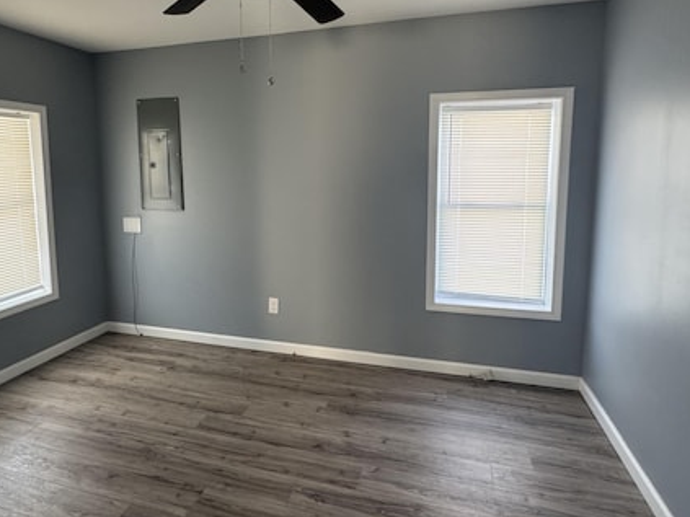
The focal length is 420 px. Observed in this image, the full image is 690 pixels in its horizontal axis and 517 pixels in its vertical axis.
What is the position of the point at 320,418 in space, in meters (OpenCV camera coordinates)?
(-0.17, 0.98, 2.75)

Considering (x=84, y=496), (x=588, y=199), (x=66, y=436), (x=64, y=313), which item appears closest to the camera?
(x=84, y=496)

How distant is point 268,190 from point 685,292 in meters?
2.59

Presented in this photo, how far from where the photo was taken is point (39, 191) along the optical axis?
317cm

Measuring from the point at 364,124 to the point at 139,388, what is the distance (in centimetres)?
252

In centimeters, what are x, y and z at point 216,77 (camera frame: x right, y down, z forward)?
(-107, -150, 329)

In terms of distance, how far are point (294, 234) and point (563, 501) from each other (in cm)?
228

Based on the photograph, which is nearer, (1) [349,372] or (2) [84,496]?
(2) [84,496]

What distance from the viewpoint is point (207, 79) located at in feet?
10.8

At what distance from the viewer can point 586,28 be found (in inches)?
107

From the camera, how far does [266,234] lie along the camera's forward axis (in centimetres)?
346

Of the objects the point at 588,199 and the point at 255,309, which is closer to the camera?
the point at 588,199

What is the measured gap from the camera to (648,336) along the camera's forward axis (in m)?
2.25

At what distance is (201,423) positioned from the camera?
2646 mm

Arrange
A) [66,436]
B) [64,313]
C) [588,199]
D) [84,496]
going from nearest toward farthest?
[84,496], [66,436], [588,199], [64,313]

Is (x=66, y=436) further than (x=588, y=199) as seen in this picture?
No

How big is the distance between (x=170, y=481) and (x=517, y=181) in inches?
110

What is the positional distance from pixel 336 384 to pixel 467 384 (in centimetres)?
93

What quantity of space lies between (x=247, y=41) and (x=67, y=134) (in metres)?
1.72

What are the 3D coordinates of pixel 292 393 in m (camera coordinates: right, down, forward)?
(-0.38, 0.92, 3.03)

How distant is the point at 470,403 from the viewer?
118 inches

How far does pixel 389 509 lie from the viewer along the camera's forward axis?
6.82 ft

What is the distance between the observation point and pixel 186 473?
222 cm
